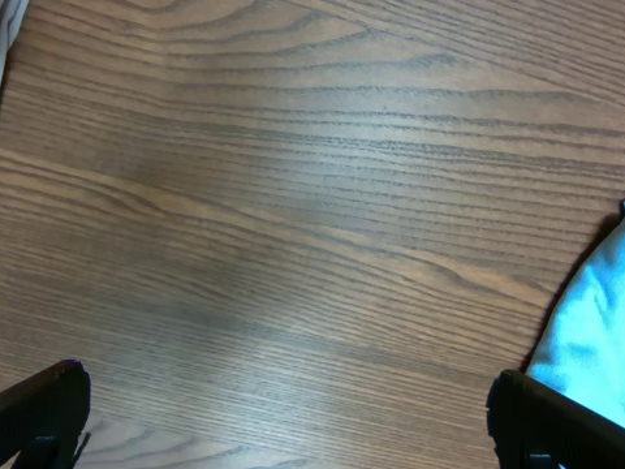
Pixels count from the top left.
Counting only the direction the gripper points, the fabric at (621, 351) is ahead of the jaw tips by 15 centimetres.
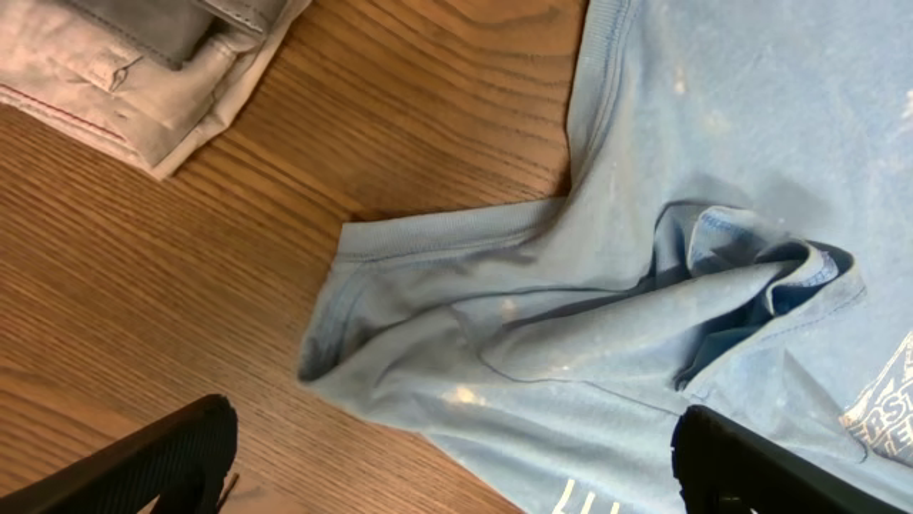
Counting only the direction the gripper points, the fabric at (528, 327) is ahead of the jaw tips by 12 centimetres.
